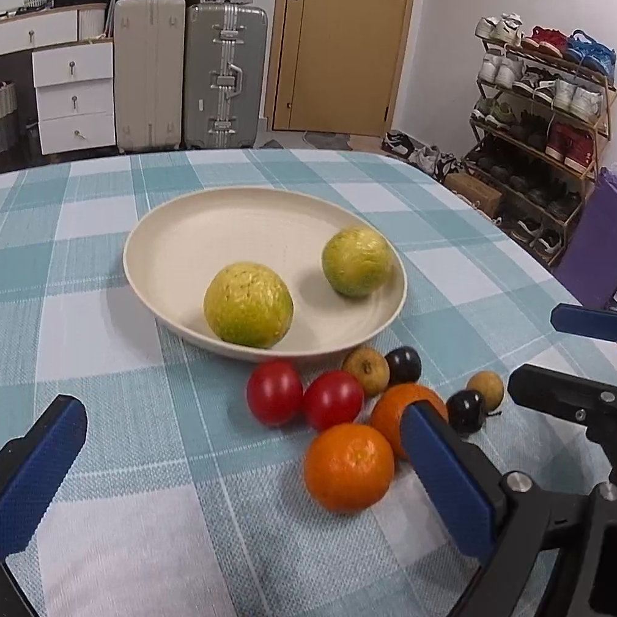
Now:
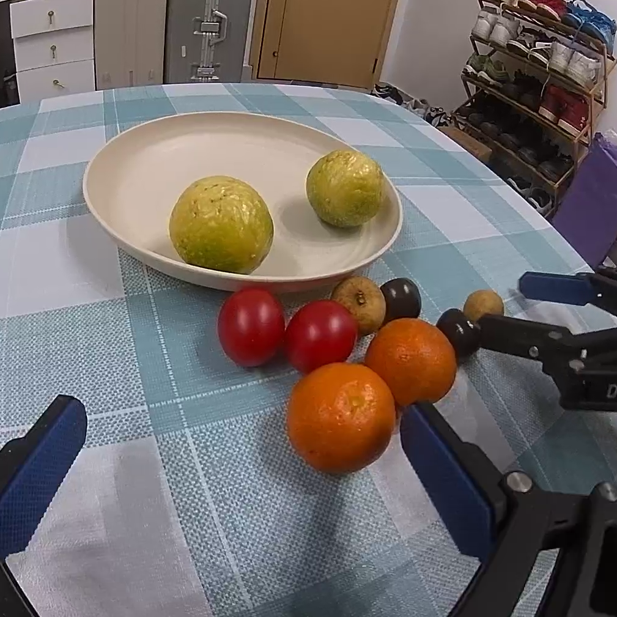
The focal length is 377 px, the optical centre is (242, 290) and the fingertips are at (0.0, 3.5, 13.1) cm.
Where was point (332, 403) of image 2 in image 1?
[341, 456]
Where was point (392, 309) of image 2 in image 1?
[395, 375]
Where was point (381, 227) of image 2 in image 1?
[388, 295]
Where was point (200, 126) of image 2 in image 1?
[225, 201]
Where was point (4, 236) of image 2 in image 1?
[49, 303]
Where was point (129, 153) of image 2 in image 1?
[162, 228]
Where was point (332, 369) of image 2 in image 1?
[342, 428]
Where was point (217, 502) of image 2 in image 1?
[246, 537]
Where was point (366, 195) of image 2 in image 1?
[375, 265]
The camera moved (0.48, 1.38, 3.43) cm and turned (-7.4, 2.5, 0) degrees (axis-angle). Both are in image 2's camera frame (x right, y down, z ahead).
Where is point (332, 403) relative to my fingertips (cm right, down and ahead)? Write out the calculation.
In image 1: (341, 456)
Lens distortion: too large to triangulate
Depth ~ 13.3 cm
Right of the camera ~ 3.4 cm
Down from the camera ~ 4.2 cm
Offset = (right, down, depth) - fingertips = (3.4, 4.2, 13.3) - (0.0, 3.5, 13.1) = (3.4, 0.7, 0.2) cm
Is that point where the fingertips would close? maybe
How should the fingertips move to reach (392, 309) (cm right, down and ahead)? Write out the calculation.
In image 1: (395, 375)
Lens distortion: too large to triangulate
Depth ~ 19.2 cm
Right of the camera ~ 8.1 cm
Down from the camera ~ 1.0 cm
Offset = (right, down, depth) - fingertips = (8.1, 1.0, 19.2) - (0.0, 3.5, 13.1) = (8.1, -2.5, 6.1) cm
Is that point where the fingertips would close? no
